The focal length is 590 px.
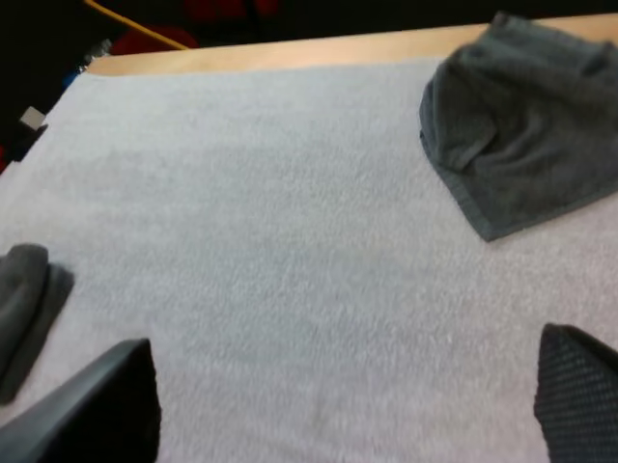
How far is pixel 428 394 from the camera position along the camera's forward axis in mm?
436

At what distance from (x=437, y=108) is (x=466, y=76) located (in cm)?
3.9

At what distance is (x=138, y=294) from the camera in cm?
59.7

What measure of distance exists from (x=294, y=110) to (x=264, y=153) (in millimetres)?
71

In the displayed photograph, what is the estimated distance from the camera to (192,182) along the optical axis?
2.218 ft

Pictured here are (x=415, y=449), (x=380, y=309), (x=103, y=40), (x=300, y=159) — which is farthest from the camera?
(x=103, y=40)

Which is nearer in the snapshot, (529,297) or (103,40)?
(529,297)

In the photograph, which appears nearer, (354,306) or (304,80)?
(354,306)

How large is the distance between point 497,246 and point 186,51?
57.8cm

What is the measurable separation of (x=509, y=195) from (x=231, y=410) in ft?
0.98

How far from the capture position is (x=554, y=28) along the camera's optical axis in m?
0.62

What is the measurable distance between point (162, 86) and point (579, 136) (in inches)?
21.73

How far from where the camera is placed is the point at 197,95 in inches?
30.83

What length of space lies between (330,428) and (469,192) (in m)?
0.24

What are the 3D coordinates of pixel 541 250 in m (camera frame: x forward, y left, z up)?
(0.478, -0.182, -0.008)

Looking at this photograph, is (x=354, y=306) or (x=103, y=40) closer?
(x=354, y=306)

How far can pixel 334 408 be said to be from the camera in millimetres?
454

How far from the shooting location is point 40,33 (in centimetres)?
121.2

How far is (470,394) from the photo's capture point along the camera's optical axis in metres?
0.43

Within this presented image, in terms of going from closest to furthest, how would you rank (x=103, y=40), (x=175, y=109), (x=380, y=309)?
(x=380, y=309) → (x=175, y=109) → (x=103, y=40)

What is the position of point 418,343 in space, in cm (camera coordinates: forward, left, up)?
(46.3, -8.1, -8.1)

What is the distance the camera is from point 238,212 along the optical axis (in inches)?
24.47

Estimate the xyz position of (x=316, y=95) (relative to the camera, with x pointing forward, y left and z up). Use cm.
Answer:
(69.9, -0.1, 17.3)
